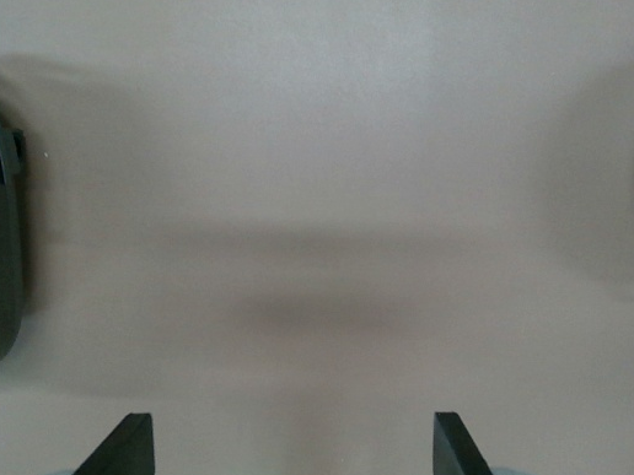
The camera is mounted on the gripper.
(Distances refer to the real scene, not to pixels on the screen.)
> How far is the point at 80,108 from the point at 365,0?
0.342 metres
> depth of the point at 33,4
0.525 metres
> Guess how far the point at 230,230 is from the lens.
0.571 metres
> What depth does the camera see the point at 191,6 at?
0.519 metres
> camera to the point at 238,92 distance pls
0.536 metres
